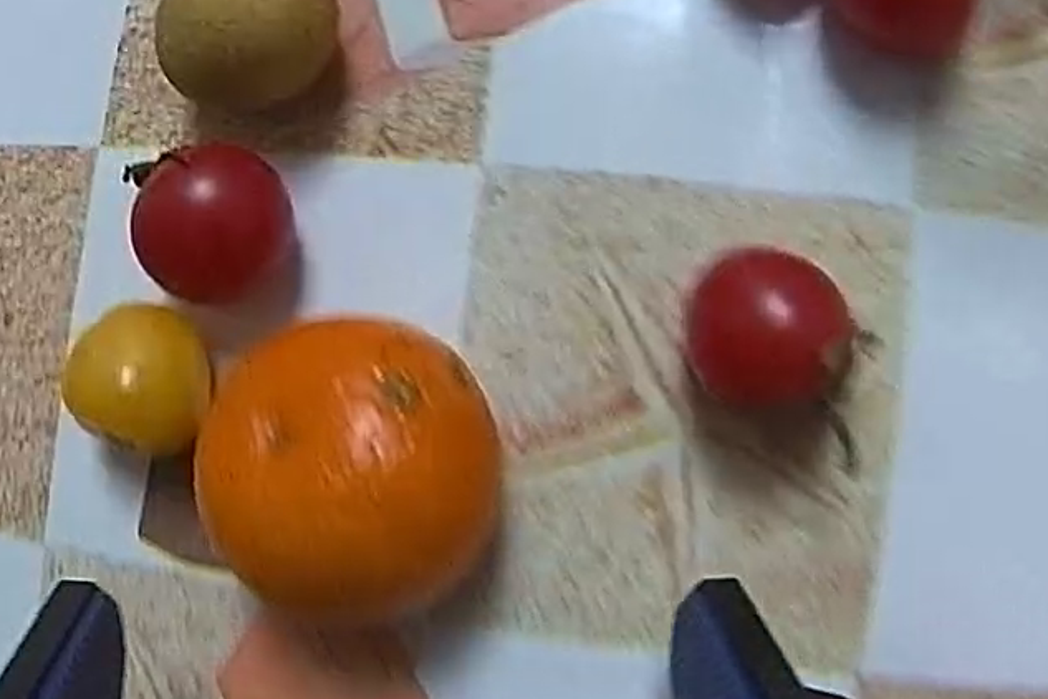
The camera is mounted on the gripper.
Operator: In this photo, which way should my eyes move to go from the yellow tomato near [138, 380] to the large orange near [350, 448], right or left?
Robot: right
Operator: To push the large orange near [350, 448] toward the yellow tomato near [138, 380], should I put my hand on the left or right side of the large orange near [350, 448], as seen from the camera?
Robot: right
